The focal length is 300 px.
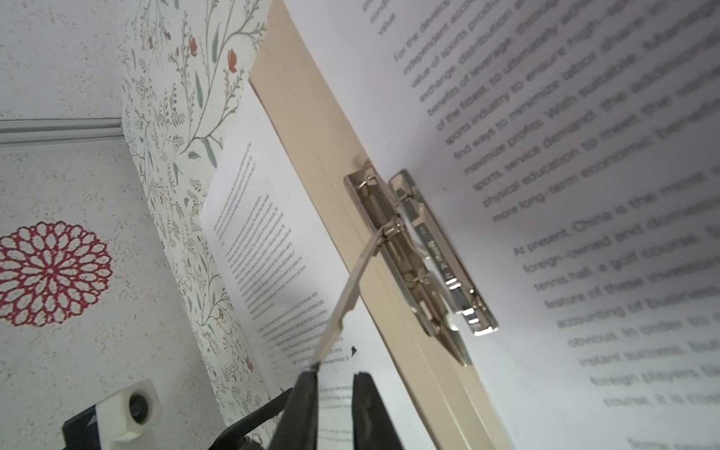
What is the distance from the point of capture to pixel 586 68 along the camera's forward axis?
88 mm

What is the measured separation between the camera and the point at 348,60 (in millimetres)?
142

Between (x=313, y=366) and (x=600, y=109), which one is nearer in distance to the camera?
(x=600, y=109)

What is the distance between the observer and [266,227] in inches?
9.19

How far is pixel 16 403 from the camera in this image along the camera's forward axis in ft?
1.352

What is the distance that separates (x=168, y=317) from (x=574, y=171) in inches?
26.66

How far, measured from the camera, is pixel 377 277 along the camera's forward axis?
16.4 centimetres

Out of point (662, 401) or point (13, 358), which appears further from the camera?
point (13, 358)

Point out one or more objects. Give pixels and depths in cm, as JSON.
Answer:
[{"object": "clamp bar", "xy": [444, 259], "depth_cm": 13.2}]

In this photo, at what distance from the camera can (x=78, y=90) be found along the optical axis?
485 millimetres

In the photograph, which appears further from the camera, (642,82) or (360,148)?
(360,148)

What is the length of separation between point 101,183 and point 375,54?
0.682 m

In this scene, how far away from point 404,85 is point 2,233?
0.702 metres

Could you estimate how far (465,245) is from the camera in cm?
12.6

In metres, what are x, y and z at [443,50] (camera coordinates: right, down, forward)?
(0.030, -0.060, 0.112)

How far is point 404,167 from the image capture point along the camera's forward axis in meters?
0.136

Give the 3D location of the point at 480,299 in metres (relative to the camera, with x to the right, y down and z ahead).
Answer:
(0.049, 0.028, 0.127)

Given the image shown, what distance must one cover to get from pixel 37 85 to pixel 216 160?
446 millimetres
